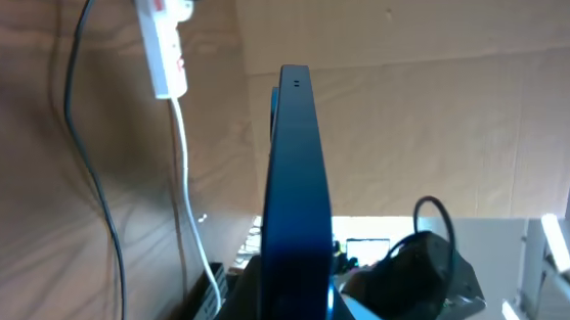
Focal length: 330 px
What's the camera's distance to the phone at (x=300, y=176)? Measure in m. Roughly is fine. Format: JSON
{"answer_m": 0.08}
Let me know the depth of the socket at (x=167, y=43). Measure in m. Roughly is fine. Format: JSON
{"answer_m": 0.46}
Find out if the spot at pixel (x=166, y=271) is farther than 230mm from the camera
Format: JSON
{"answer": true}
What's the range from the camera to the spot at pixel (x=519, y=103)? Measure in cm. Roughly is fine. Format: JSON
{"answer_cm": 75}
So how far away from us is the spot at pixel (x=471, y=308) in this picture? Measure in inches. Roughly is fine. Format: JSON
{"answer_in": 10}
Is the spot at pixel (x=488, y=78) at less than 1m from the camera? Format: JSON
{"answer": true}
